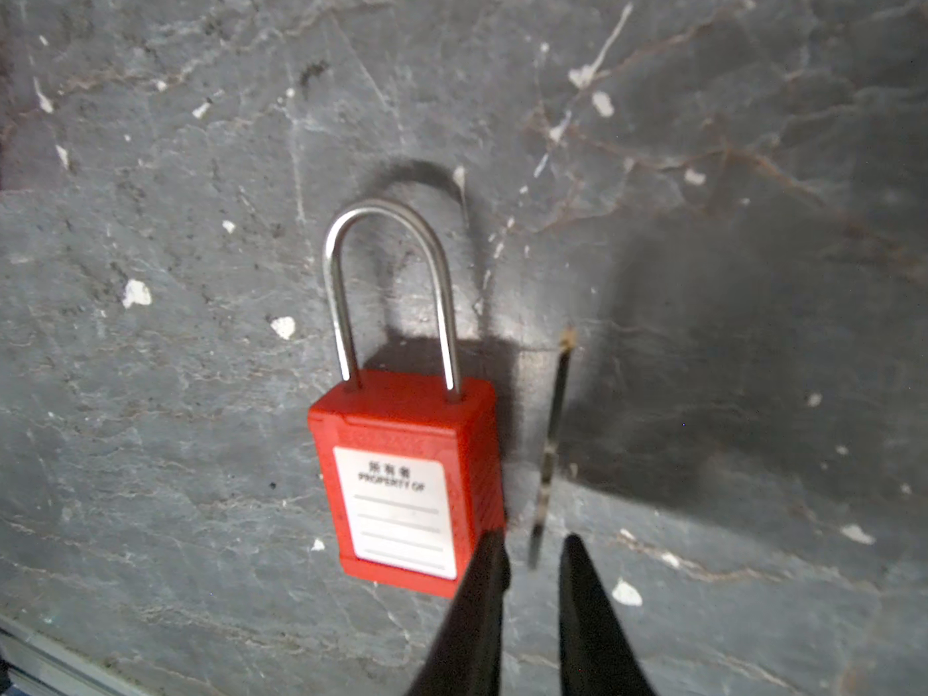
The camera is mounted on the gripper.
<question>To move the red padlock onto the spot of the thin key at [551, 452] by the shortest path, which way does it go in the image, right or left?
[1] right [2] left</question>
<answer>1</answer>
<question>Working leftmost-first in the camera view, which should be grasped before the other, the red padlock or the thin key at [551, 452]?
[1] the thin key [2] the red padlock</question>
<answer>2</answer>
